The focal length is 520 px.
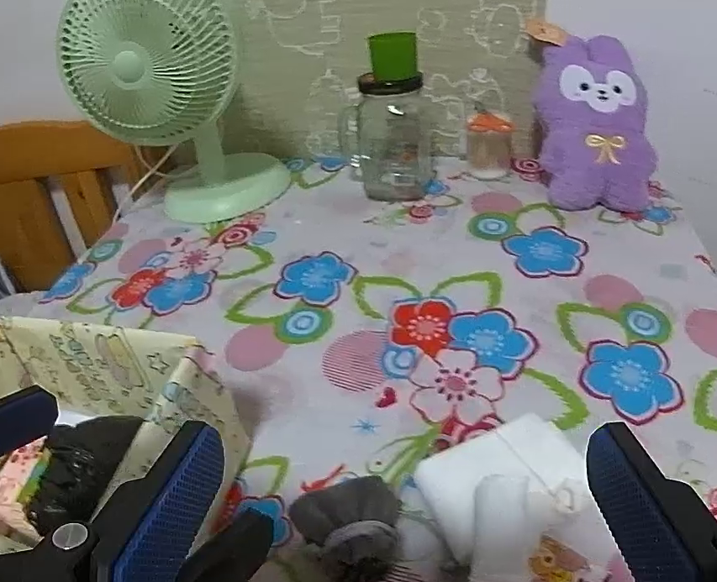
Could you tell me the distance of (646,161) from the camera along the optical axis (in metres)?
0.499

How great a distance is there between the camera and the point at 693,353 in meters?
0.340

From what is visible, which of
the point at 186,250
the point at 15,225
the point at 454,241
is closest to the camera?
the point at 454,241

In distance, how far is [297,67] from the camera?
2.130 ft

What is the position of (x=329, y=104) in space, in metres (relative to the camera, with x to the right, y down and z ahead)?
(-0.043, -0.253, 0.674)

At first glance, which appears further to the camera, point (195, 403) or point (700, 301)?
point (700, 301)

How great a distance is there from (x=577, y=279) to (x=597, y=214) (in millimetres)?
131

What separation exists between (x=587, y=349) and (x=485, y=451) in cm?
13.7

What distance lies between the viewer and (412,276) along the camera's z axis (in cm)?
46.2

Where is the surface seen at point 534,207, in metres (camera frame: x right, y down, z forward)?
(0.193, -0.093, 0.543)

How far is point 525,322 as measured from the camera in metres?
0.396

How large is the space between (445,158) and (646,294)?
34.9 centimetres

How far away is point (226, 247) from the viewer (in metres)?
0.544

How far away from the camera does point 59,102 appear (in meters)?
0.730

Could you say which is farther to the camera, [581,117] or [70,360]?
[581,117]

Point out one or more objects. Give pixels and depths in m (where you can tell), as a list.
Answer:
- white folded cloth (492, 466)
- green fan (156, 67): 0.447 m
- purple plush (593, 117): 0.496 m
- table (577, 252): 0.466 m
- glass jar (396, 143)
- gray rolled sock (354, 525): 0.238 m

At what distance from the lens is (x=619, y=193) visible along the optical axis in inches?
19.90

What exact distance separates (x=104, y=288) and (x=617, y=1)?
0.684 metres
